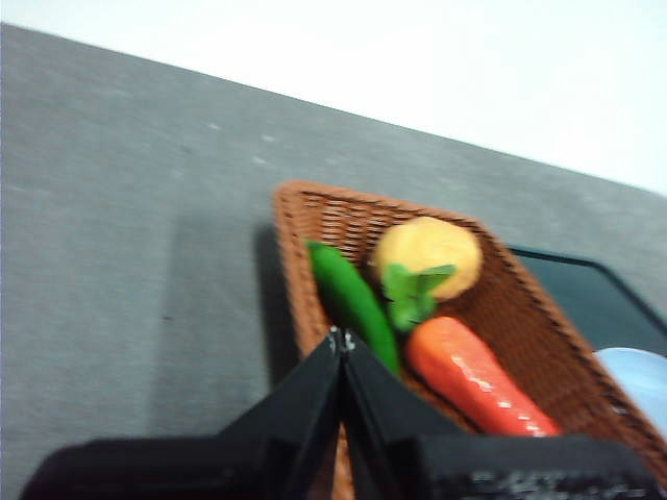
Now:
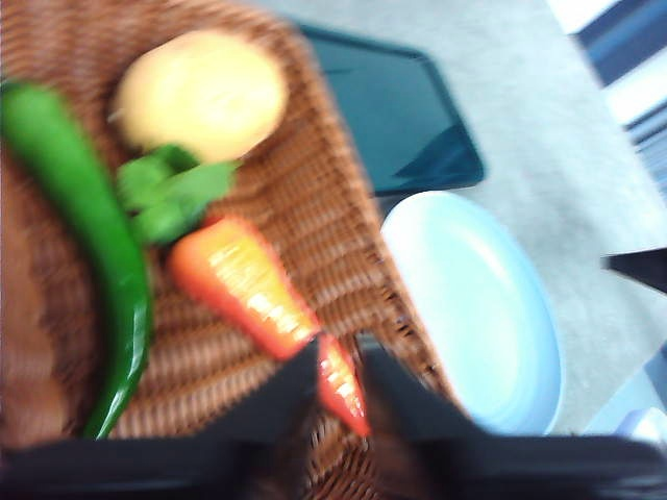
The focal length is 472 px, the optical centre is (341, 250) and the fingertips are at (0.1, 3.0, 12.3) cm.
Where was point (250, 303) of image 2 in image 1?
[472, 376]
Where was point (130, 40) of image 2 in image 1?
[377, 229]
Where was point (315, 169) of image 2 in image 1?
[513, 302]
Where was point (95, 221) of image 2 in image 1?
[362, 308]
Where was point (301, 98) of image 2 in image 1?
[494, 257]
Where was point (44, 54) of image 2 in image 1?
[328, 235]
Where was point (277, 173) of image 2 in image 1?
[481, 313]
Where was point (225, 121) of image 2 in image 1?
[444, 257]
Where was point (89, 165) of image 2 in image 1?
[358, 279]
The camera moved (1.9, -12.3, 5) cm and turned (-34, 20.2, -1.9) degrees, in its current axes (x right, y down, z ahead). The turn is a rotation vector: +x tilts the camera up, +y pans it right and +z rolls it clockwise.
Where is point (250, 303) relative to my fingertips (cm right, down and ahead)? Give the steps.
In image 1: (472, 376)
Lens distortion: small
Corrected for the turn = (472, 376) rotated by (34, -20.2, 1.9) degrees = (299, 86)
Parallax in y = 86 − 303 = -217 px
Pixels from centre = 86 − 250 = -164 px
Depth = (focal length × move down − pixels from centre × move ahead) ÷ parallax = (472 × (-12.3) − (-164) × 5) ÷ (-217) = (-5805.6 − (-820)) ÷ (-217) = -4985.6 ÷ (-217) = 23.0 cm
Right of the camera = (x − centre x) × depth ÷ focal length = (250 − 341) × 23.0 ÷ 472 = -4.4 cm
Down from the camera = (y − centre y) × depth ÷ focal length = (303 − 250) × 23.0 ÷ 472 = 2.6 cm
Offset = (right, down, depth) − fingertips = (-4.4, 2.6, 23.0) − (0.1, 3.0, 12.3) = (-4.5, -0.4, 10.7) cm
Is that point where the fingertips would close? no
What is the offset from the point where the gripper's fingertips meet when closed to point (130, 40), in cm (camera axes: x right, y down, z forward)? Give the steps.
In image 1: (377, 229)
Lens distortion: small
Corrected for the turn = (377, 229) rotated by (34, -20.2, 1.9) degrees = (195, -114)
Parallax in y = -114 − 40 = -154 px
Pixels from centre = -114 − 250 = -364 px
Depth = (focal length × move down − pixels from centre × move ahead) ÷ parallax = (472 × (-12.3) − (-364) × 5) ÷ (-154) = (-5805.6 − (-1820)) ÷ (-154) = -3985.6 ÷ (-154) = 25.9 cm
Right of the camera = (x − centre x) × depth ÷ focal length = (130 − 341) × 25.9 ÷ 472 = -11.6 cm
Down from the camera = (y − centre y) × depth ÷ focal length = (40 − 250) × 25.9 ÷ 472 = -11.5 cm
Offset = (right, down, depth) − fingertips = (-11.6, -11.5, 25.9) − (0.1, 3.0, 12.3) = (-11.7, -14.5, 13.6) cm
Is that point where the fingertips would close? no
